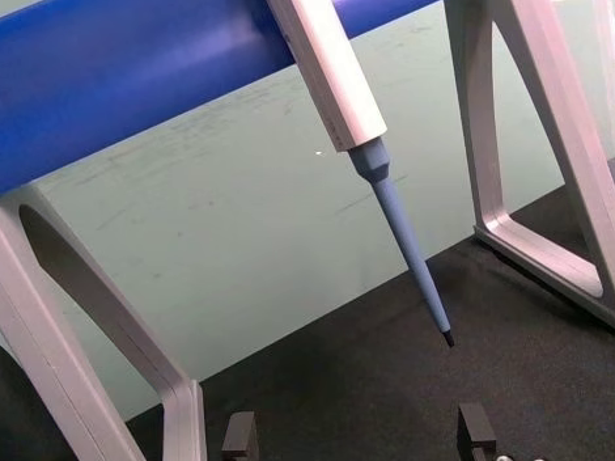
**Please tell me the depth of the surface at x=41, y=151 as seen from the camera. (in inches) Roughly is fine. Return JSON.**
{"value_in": 9}

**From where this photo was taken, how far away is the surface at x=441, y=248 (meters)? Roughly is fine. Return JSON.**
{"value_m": 0.78}

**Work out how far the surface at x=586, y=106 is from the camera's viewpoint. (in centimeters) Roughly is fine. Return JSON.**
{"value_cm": 26}

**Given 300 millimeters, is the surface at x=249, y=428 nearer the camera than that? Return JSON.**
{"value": true}

